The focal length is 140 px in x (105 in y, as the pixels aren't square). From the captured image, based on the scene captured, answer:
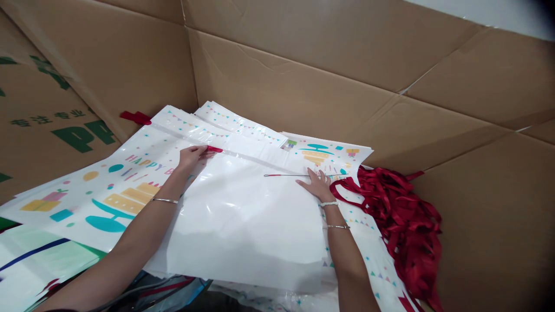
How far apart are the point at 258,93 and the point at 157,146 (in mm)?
450

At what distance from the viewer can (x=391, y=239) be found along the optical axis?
43.1 cm

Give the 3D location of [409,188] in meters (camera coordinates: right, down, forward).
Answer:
(0.562, 0.174, 0.571)

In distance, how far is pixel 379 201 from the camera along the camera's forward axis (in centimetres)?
51.6

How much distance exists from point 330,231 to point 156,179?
0.55 meters

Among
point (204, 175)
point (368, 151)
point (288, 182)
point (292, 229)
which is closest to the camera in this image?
point (292, 229)

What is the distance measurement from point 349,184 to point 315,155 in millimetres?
221

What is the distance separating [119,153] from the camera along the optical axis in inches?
17.22

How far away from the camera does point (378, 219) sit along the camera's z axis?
48.0 cm

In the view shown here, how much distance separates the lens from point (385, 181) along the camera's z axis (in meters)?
0.58

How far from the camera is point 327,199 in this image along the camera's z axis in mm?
432

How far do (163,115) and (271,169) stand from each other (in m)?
0.45

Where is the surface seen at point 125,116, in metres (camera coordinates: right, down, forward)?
(-0.447, -0.160, 0.401)

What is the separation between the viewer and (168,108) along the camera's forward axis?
1.560 feet

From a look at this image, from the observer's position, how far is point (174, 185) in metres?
0.36

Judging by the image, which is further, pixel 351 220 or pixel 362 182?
pixel 362 182

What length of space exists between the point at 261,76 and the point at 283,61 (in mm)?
96

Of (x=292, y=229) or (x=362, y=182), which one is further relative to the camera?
(x=362, y=182)

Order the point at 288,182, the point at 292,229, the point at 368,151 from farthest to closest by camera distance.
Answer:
the point at 368,151
the point at 288,182
the point at 292,229

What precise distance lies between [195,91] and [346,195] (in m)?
0.82

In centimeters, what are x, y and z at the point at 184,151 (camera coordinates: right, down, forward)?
(-29.1, -2.2, 43.4)

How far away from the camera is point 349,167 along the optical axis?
650 millimetres

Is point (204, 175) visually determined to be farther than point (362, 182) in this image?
No
